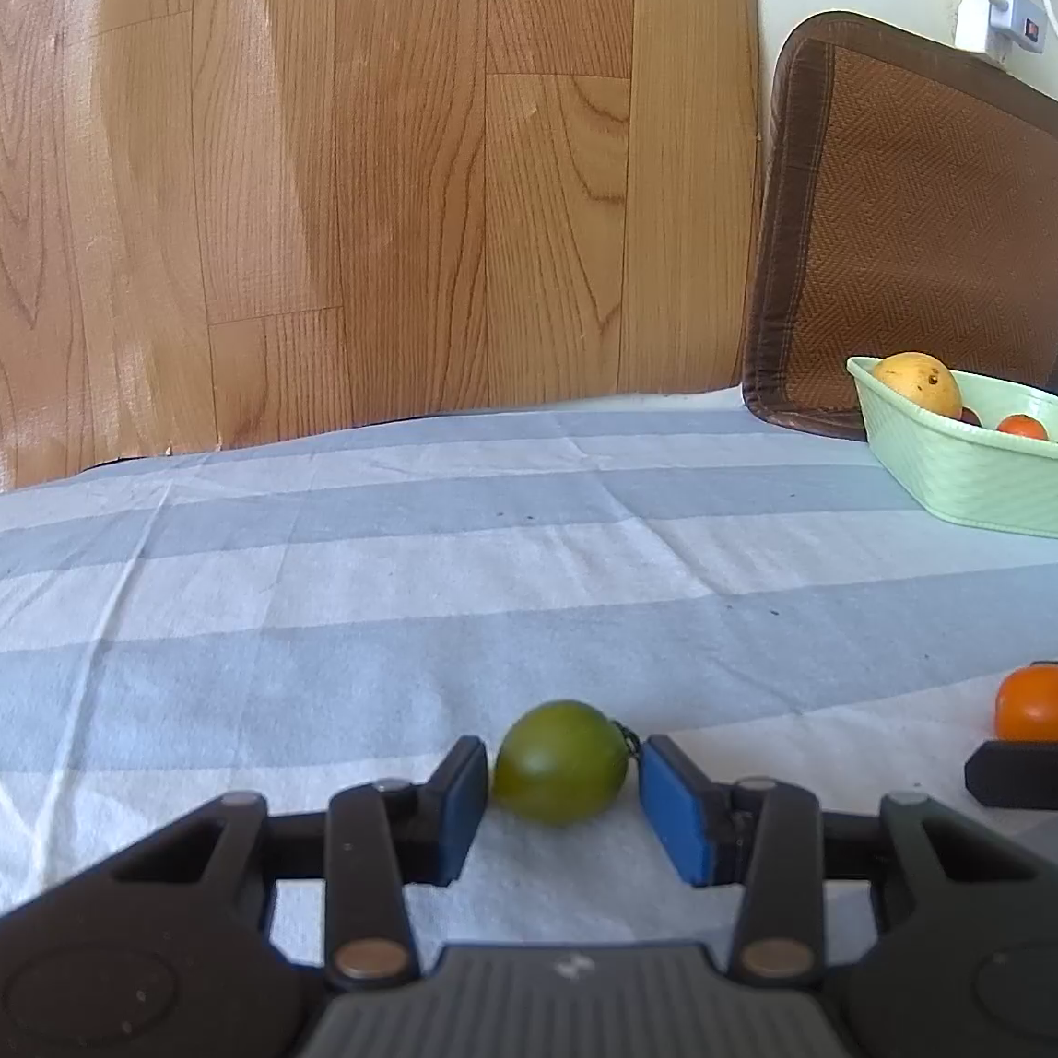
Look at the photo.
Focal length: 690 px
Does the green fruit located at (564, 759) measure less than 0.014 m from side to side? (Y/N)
N
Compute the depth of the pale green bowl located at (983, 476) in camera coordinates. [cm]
28.5 cm
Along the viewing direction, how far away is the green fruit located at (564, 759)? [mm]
144 mm
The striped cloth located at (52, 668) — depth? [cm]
19.1 cm
